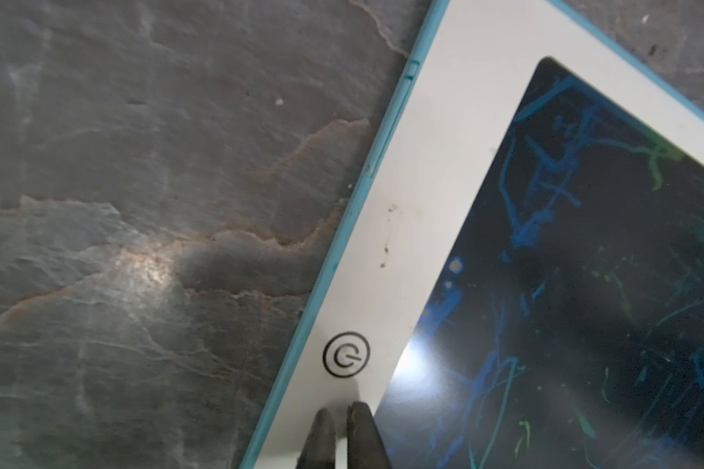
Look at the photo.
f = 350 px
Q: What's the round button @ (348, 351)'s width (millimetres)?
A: 12
